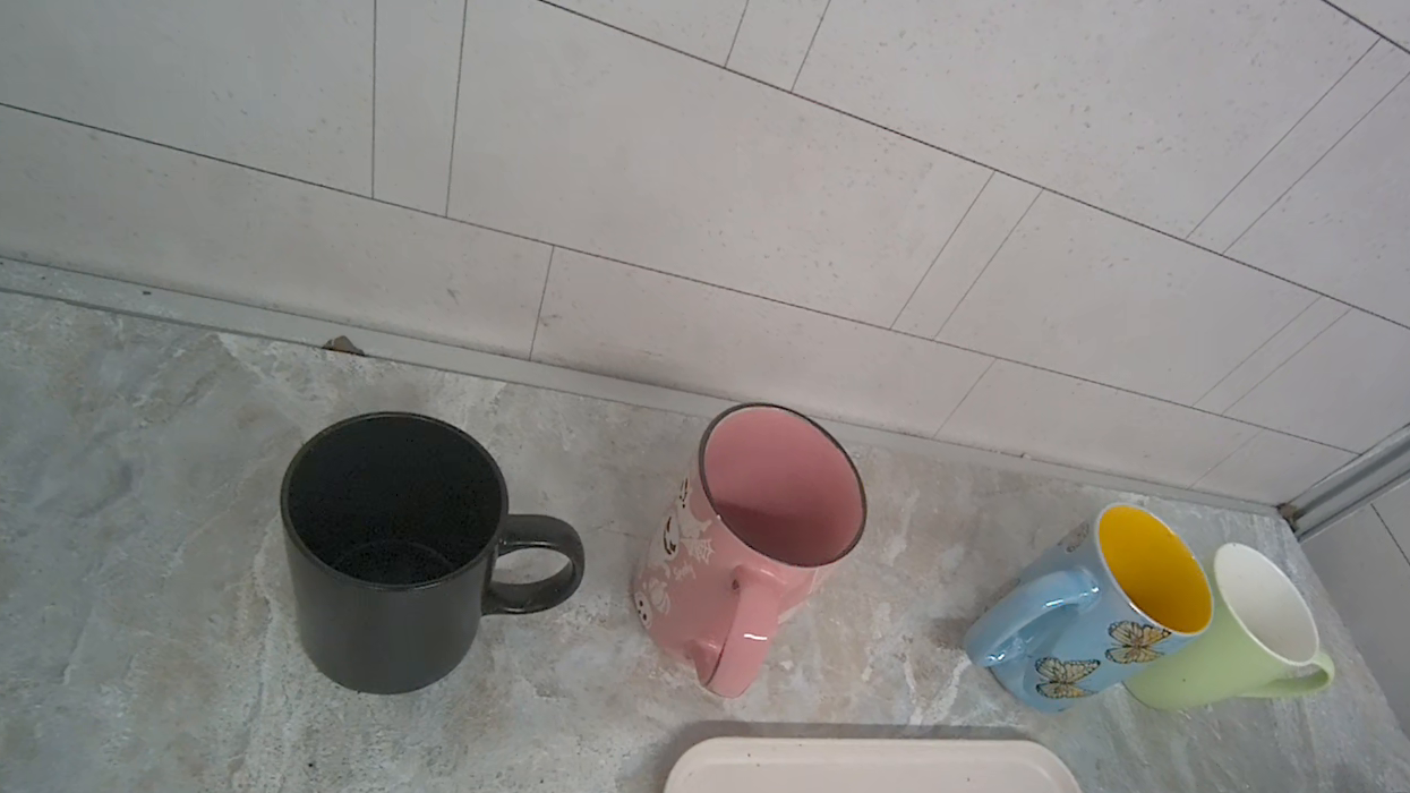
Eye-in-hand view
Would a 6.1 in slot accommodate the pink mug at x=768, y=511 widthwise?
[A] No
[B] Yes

[B]

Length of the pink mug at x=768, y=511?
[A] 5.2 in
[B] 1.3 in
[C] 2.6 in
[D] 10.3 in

[A]

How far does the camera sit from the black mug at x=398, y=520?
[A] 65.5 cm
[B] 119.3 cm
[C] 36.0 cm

[C]

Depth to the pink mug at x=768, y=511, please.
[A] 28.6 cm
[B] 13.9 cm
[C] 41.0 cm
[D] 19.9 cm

[C]

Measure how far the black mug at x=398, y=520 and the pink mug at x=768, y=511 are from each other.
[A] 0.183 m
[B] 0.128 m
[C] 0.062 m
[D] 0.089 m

[A]

